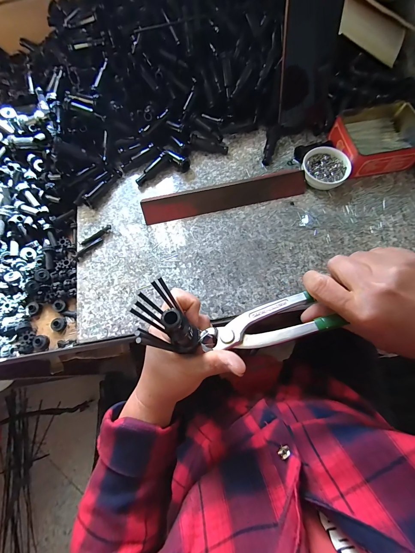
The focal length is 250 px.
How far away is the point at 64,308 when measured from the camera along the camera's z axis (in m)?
0.378

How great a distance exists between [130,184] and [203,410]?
0.400 m

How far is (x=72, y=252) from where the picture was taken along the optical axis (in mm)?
407

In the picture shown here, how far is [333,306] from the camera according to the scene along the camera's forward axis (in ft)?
0.663

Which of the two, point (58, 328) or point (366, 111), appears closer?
point (58, 328)

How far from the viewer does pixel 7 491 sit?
0.965m

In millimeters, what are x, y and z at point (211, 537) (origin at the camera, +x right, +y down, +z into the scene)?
(3, 196, 188)

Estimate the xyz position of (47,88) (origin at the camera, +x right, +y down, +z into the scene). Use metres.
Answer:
(-0.264, -0.312, 0.414)

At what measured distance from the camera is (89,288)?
364 mm

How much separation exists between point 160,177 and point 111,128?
0.128m

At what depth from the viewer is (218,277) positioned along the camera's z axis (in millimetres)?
365

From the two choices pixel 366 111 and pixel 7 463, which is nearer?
pixel 366 111

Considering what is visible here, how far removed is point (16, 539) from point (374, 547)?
53.93 inches

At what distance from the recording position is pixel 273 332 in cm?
22.7

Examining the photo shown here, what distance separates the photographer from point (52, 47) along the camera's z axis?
424mm

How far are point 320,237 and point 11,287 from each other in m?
0.474

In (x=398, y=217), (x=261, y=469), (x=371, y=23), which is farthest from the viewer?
(x=371, y=23)

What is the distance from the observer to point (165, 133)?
0.444 m

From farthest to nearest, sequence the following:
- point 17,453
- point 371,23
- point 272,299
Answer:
point 17,453 → point 371,23 → point 272,299

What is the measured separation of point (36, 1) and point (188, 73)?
303mm

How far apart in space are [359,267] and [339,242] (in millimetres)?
197

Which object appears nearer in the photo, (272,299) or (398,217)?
(272,299)

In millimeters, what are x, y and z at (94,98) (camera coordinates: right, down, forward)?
(-177, -279, 392)
